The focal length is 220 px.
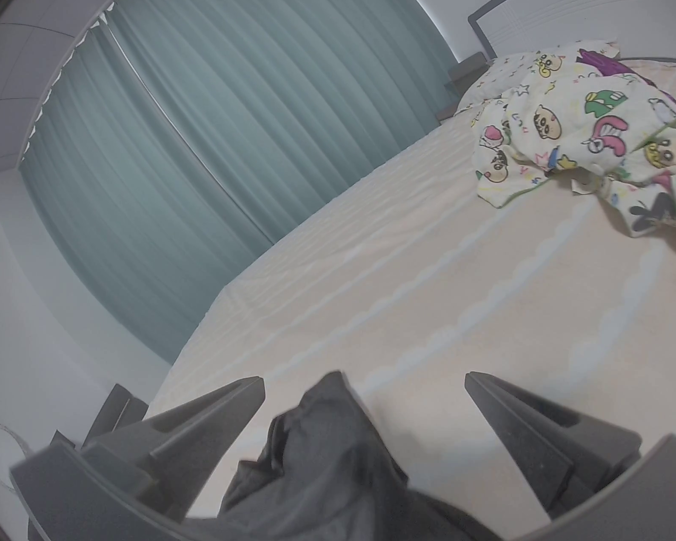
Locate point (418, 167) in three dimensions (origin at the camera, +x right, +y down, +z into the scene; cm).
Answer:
(21.2, -27.6, 53.4)

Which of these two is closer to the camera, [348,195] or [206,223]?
[348,195]

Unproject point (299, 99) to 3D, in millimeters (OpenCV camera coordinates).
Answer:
(-237, -961, 1054)

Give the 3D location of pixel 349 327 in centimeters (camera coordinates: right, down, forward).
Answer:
(1.1, 6.0, 22.9)

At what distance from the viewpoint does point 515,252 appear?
152mm

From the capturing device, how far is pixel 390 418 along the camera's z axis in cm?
12.7

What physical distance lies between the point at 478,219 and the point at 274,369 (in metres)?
0.302

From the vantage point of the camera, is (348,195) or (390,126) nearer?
(348,195)

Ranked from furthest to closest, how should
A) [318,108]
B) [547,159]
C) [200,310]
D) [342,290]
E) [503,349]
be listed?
[200,310], [318,108], [342,290], [547,159], [503,349]

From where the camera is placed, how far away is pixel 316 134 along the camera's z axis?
1.152 meters

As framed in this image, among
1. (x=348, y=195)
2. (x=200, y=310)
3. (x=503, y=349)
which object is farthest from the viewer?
(x=200, y=310)

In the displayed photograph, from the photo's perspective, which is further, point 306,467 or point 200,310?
point 200,310

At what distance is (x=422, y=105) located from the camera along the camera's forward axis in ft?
3.726

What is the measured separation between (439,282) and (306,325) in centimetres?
17.6

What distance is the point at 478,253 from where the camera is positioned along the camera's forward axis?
184mm

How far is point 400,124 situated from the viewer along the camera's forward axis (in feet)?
3.847

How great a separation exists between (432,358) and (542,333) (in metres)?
0.075

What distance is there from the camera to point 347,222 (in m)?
0.534

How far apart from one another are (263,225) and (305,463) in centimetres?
135.2

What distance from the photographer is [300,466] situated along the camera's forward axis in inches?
4.79

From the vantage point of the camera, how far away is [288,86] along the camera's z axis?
3.317 ft

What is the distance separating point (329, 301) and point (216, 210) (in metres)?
1.311

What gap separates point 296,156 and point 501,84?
3.519 feet
